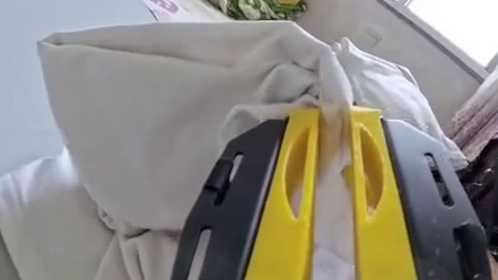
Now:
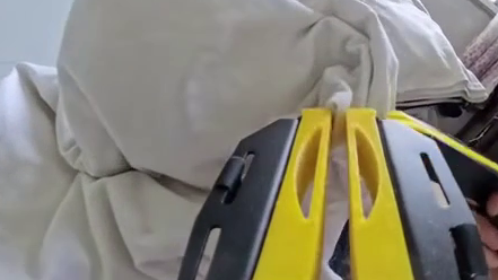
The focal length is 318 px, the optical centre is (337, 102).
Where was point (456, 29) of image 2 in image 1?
[446, 96]
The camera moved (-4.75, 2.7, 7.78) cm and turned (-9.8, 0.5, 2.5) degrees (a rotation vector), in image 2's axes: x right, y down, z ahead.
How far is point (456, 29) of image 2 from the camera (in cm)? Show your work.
In image 1: (446, 96)
Lens distortion: too large to triangulate
Depth by eye: about 163.4 cm
